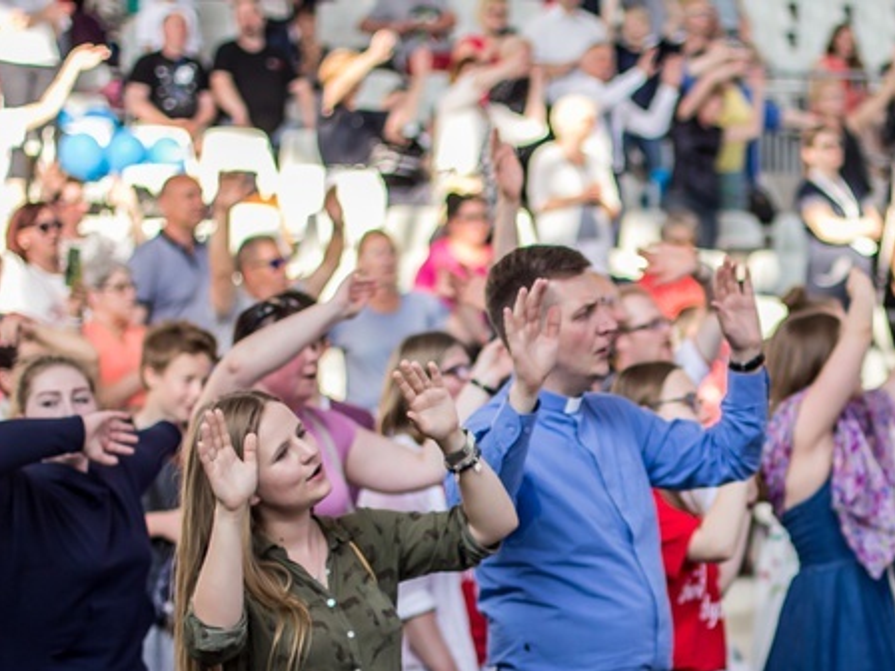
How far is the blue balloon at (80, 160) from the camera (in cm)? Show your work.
Edges: (57, 157), (107, 157)
Real span ≈ 25.8 cm
Apparent span = 107 - 57 = 50 px
Focal length ≈ 4260 px
Depth = focal length * real span / apparent span = 4260 * 25.8 / 50 = 2198.2 cm
